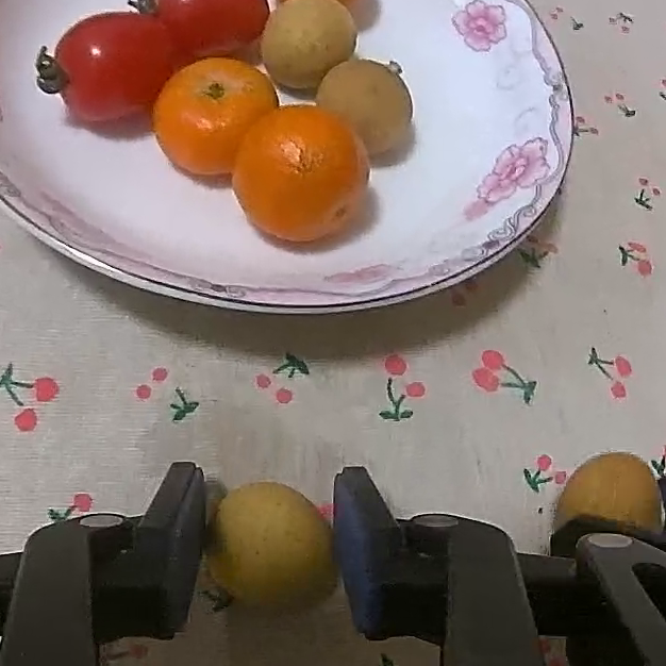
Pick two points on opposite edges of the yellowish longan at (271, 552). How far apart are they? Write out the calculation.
Physical size ≈ 2.5 cm
Endpoints: (271, 481), (271, 611)
Size in pixels = 611 - 481 = 130 px
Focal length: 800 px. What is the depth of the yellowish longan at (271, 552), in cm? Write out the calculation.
Distance from the camera = focal length · physical size / size in pixels = 800 · 2.5 / 130 = 15.4 cm
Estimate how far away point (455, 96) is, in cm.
24.2
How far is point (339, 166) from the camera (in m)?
0.19
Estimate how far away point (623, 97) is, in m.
0.27
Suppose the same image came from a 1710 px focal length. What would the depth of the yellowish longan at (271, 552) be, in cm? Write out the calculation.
Distance from the camera = focal length · physical size / size in pixels = 1710 · 2.5 / 130 = 32.9 cm
